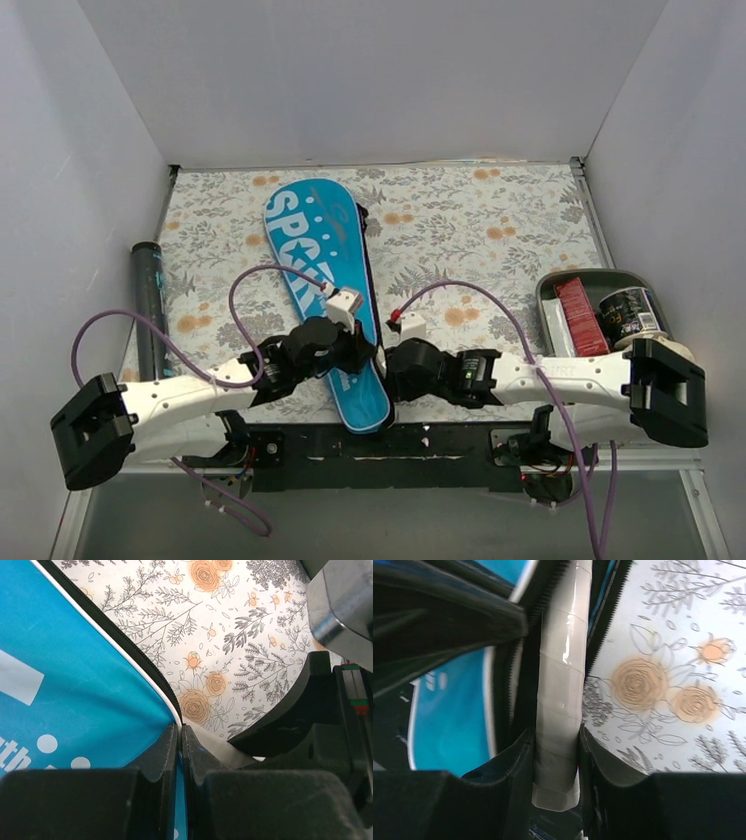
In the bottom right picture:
Q: Tell the distance of the fingers tips to the white tape-wrapped racket handle located at column 561, row 665. [cm] A rough figure will do. Number only.
A: 5
